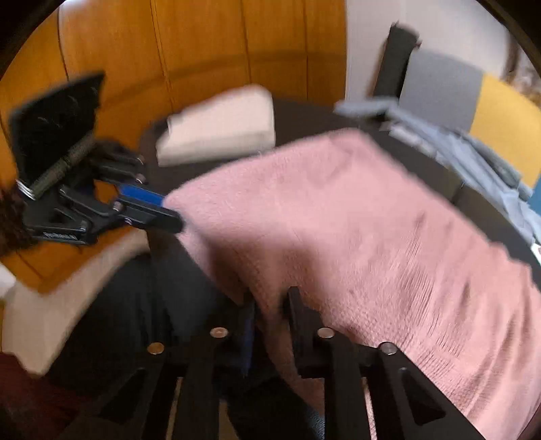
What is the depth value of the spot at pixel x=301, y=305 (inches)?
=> around 3.8 in
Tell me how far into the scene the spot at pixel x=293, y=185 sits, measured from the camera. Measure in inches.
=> around 7.5 in
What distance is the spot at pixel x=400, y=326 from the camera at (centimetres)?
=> around 11.2 cm
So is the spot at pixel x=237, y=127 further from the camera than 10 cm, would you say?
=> yes
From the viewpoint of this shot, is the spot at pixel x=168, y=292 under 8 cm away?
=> no
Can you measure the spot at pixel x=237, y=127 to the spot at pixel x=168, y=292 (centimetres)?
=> around 29.6 cm
